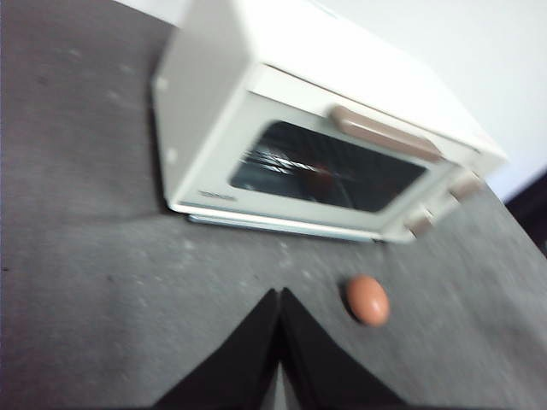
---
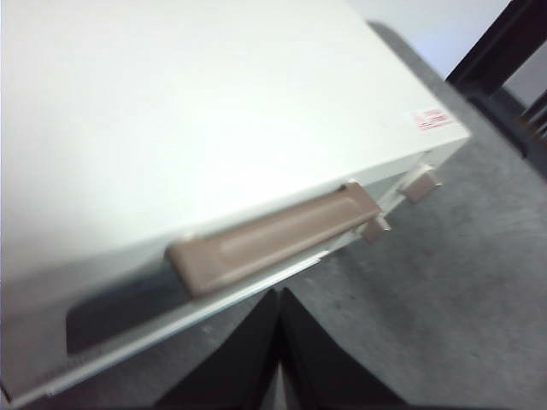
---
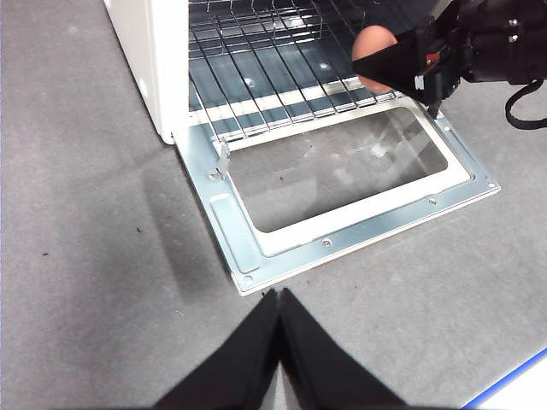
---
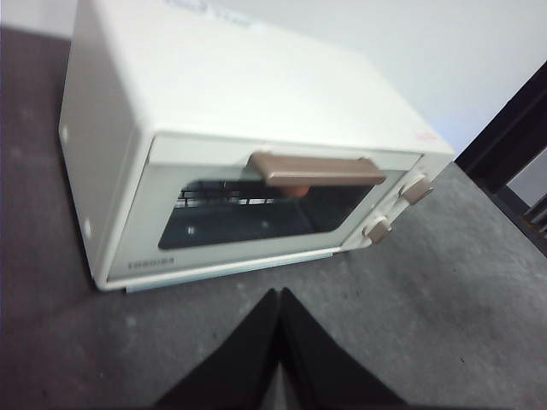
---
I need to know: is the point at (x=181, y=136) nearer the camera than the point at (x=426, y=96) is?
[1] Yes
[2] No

1

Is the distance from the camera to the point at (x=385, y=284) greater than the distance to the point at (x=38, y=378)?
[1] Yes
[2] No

1

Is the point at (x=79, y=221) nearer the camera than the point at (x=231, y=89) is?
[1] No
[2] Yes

1

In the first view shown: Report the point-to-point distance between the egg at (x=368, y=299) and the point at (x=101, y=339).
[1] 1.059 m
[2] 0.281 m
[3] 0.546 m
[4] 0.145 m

2

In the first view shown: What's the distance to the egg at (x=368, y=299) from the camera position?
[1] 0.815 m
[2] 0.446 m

2

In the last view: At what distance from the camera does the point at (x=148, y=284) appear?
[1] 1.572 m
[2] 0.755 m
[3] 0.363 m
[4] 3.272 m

3

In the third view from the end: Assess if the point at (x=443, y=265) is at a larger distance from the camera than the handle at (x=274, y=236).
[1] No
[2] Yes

2

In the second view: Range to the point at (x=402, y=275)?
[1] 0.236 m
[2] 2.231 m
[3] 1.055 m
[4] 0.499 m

4

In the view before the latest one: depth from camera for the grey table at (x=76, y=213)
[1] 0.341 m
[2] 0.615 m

1

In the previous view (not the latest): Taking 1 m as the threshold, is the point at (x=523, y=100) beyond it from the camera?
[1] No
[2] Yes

1

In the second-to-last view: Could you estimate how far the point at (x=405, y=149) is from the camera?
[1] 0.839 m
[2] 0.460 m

2

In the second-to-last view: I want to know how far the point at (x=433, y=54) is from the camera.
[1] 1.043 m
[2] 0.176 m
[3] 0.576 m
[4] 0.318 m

4

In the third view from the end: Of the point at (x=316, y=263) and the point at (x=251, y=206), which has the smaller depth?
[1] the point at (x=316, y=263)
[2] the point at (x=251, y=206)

2

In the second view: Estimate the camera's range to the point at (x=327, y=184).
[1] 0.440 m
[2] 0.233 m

2

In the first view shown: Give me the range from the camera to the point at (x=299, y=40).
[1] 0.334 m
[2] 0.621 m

1

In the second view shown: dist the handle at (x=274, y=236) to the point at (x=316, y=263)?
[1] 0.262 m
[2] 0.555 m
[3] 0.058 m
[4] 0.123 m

1

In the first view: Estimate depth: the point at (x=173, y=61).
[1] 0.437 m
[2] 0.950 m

1

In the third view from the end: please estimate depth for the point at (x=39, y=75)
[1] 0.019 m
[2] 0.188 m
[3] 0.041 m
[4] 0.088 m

2

